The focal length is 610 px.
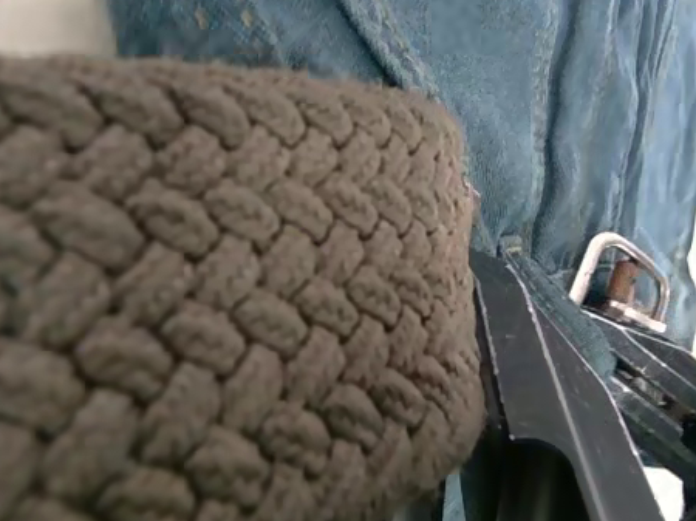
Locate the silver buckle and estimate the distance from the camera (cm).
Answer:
(622,285), 21.7 cm

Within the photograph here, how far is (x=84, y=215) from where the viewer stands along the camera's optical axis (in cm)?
5.2

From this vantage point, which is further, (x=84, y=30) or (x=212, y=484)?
(x=84, y=30)

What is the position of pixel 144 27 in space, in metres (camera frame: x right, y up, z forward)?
(-0.030, 0.034, 0.088)

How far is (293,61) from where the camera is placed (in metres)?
0.10

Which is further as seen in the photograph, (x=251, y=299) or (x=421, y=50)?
(x=421, y=50)

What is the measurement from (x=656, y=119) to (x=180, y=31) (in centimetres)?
27.8

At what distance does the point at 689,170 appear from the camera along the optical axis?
0.38m

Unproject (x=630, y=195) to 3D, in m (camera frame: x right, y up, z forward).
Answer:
(0.125, 0.029, 0.261)

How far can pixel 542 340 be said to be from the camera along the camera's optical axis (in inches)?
2.66

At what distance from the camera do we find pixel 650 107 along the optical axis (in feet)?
0.89

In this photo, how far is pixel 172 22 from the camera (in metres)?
0.09

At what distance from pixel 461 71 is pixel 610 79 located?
11.4cm

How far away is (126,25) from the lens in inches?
3.45

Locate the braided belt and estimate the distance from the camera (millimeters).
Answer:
(167, 368), 53 millimeters

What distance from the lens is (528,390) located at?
0.06 m

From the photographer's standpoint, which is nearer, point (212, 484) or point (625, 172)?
point (212, 484)

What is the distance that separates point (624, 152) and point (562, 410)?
8.05 inches

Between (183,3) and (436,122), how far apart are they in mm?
45
